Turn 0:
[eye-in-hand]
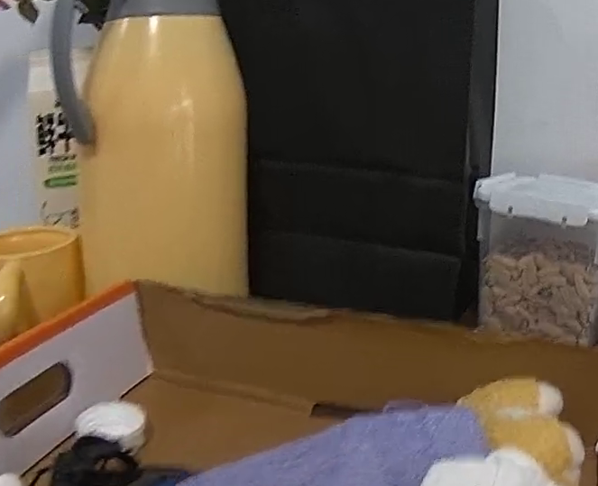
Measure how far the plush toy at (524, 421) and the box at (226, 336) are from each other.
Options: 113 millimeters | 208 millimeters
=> 208 millimeters
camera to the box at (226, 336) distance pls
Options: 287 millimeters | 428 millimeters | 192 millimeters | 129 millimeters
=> 428 millimeters
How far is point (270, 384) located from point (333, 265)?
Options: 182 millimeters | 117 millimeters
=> 182 millimeters
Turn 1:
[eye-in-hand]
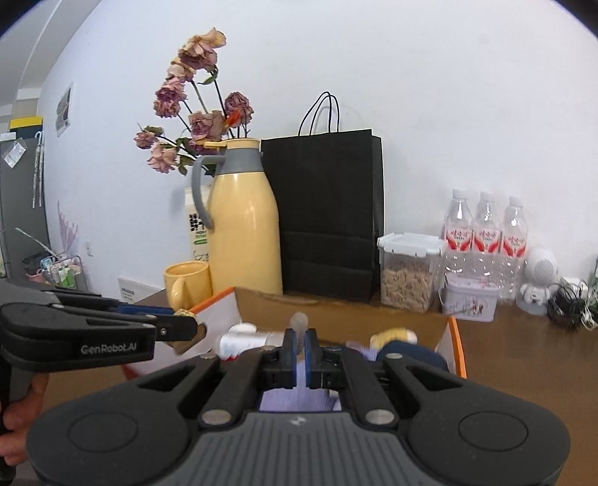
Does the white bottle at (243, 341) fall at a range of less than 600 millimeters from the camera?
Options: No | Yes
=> Yes
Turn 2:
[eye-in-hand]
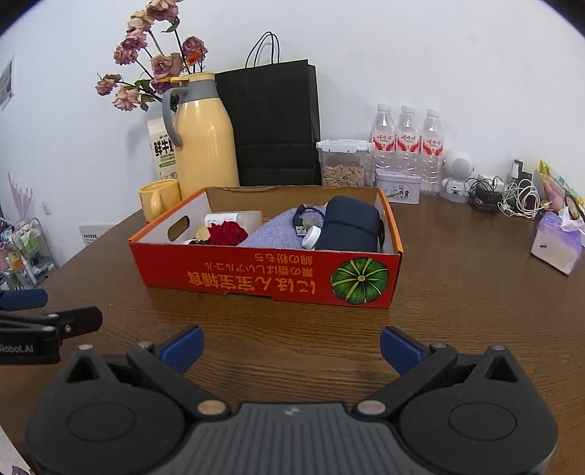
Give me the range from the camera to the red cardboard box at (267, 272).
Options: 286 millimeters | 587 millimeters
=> 286 millimeters
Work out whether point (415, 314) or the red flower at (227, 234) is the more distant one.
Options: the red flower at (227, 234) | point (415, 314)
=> the red flower at (227, 234)
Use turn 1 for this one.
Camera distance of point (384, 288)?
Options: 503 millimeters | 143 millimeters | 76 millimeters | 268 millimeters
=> 503 millimeters
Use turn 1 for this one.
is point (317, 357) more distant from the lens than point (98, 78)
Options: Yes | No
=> No
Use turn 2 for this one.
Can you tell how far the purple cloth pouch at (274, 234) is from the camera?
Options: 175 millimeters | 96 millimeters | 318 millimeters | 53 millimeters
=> 318 millimeters
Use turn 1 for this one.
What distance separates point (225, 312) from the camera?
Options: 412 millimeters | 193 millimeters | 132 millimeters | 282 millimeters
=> 412 millimeters
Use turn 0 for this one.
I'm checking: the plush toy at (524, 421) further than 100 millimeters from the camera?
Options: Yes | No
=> Yes
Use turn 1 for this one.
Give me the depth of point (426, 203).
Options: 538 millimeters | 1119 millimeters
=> 538 millimeters
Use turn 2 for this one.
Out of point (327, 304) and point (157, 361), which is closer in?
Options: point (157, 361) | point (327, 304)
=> point (157, 361)
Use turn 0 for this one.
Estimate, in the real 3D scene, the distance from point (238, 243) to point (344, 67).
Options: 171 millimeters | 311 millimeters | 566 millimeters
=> 171 millimeters
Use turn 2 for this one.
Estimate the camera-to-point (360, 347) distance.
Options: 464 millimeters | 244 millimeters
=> 244 millimeters
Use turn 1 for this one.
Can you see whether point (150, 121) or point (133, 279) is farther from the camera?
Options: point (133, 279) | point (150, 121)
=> point (133, 279)
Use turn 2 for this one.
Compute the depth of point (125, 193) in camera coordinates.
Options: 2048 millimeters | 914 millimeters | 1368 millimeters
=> 914 millimeters
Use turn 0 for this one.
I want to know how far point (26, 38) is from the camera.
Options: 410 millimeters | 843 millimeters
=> 843 millimeters
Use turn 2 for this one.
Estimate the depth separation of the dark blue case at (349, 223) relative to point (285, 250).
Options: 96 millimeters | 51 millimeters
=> 51 millimeters
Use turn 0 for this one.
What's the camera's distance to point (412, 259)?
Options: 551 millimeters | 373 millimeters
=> 551 millimeters
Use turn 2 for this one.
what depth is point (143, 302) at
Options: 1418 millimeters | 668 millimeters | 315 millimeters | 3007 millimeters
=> 315 millimeters
